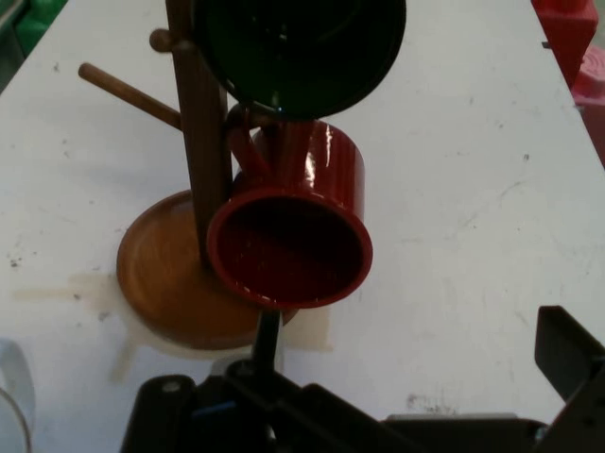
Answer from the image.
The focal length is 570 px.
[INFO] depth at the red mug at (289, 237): 16 inches.
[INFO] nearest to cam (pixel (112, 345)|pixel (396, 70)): Pixel (112, 345).
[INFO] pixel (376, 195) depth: 20 inches.
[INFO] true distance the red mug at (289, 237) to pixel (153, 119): 9 inches.
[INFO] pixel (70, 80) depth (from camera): 24 inches.
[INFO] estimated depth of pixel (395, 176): 21 inches.
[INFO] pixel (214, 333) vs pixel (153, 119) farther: Pixel (153, 119).
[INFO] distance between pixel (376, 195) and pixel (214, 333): 8 inches.
